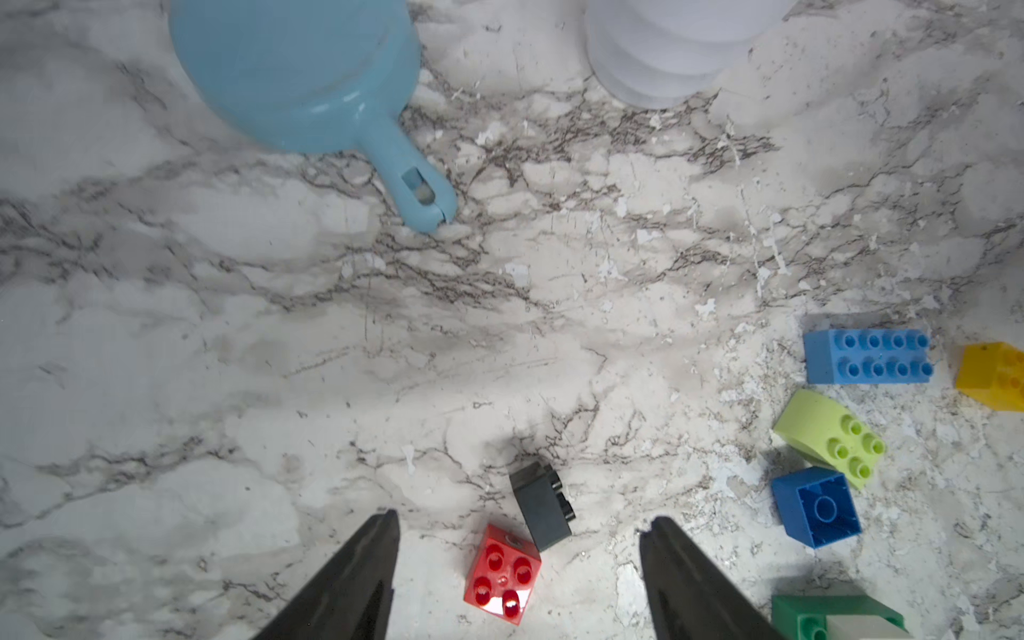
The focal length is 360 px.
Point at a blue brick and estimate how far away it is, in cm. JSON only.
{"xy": [851, 356], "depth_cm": 22.3}
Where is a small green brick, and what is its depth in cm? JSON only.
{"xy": [819, 428], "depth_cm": 21.6}
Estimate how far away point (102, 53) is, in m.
0.23
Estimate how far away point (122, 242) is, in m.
0.21
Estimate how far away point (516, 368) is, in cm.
22.3
